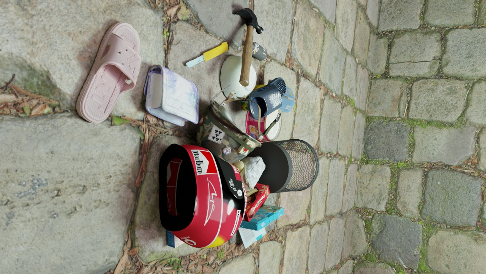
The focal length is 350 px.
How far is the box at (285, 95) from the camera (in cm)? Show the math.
Edge pixels: (276, 78), (289, 111)
Real size ≈ 15.5 cm
Size in pixels = √((289 − 276)² + (111 − 78)²) = 35 px
Depth = focal length × real size ÷ size in pixels = 350 × 15.5 ÷ 35 = 155.0 cm
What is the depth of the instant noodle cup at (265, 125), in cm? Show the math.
Edge pixels: (245, 125), (281, 125)
Real size ≈ 13.8 cm
Size in pixels = 281 − 245 = 36 px
Depth = focal length × real size ÷ size in pixels = 350 × 13.8 ÷ 36 = 134.2 cm
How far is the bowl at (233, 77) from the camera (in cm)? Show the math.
Edge pixels: (237, 55), (237, 97)
Real size ≈ 13.8 cm
Size in pixels = 97 − 55 = 42 px
Depth = focal length × real size ÷ size in pixels = 350 × 13.8 ÷ 42 = 115.0 cm
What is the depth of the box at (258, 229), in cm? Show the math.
Edge pixels: (242, 240), (283, 208)
Real size ≈ 21.0 cm
Size in pixels = √((283 − 242)² + (240 − 208)²) = 52 px
Depth = focal length × real size ÷ size in pixels = 350 × 21.0 ÷ 52 = 141.3 cm
